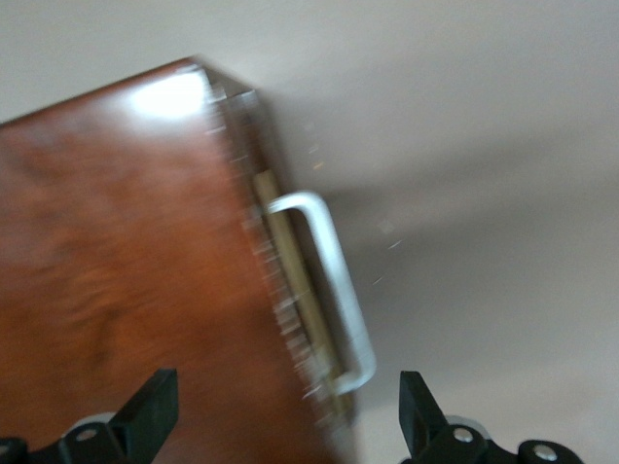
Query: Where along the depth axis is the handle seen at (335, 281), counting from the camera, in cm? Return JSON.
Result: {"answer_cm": 27.7}
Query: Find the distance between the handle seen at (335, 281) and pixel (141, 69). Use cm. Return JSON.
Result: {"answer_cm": 29.9}
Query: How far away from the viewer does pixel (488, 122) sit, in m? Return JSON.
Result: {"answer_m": 0.391}
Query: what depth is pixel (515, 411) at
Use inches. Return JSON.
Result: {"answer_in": 19.5}
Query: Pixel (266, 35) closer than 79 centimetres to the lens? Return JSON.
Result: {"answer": true}
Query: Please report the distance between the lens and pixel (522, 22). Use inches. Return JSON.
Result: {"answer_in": 14.4}
